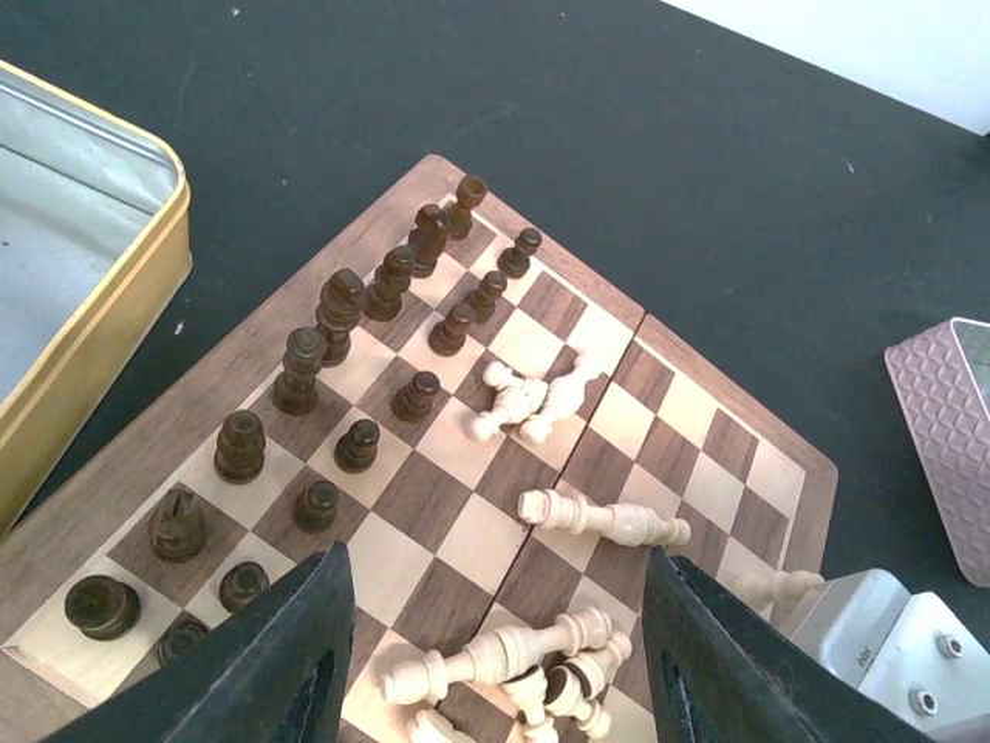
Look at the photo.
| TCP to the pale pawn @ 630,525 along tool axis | 12.8cm. |
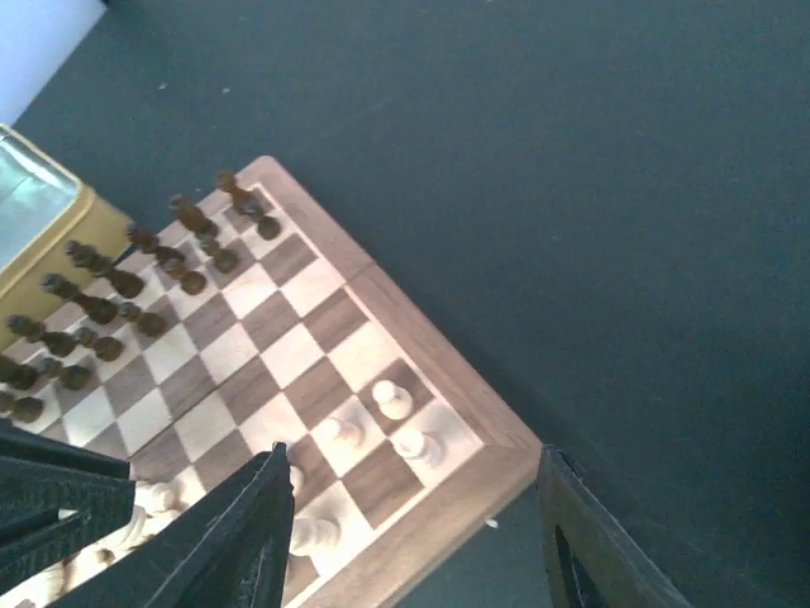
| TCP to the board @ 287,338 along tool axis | 17.4cm. |
